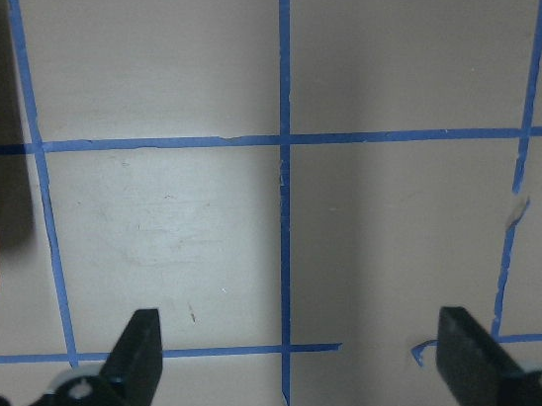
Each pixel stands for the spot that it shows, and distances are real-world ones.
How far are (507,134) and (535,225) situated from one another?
0.349ft

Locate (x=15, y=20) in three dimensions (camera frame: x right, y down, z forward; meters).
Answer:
(-0.225, -0.161, 0.404)

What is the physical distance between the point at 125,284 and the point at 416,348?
33.1 cm

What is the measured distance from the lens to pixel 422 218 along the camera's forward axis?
1.573 ft

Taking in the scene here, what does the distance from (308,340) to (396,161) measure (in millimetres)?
218

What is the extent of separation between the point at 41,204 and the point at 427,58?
15.66 inches

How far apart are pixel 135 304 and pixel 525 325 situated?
0.435 metres

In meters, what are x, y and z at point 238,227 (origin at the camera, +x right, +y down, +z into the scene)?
(-0.033, 0.025, 0.472)

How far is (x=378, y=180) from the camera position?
0.465 m

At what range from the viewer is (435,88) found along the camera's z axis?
441mm

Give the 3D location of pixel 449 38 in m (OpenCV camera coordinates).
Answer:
(0.164, -0.152, 0.428)

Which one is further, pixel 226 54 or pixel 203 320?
pixel 203 320

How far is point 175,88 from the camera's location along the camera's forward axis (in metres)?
0.428

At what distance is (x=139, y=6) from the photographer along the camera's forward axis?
406mm

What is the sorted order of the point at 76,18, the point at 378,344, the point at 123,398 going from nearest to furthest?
1. the point at 123,398
2. the point at 76,18
3. the point at 378,344

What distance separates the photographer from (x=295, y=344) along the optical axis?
516 millimetres

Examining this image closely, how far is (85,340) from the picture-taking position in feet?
1.645

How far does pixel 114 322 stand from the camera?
0.497 metres

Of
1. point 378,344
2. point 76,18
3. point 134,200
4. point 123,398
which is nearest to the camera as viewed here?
point 123,398

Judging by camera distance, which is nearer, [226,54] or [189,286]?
[226,54]

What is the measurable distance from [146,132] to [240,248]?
0.487 feet

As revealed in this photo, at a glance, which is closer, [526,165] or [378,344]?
[526,165]

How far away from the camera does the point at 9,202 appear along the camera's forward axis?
45.1 cm
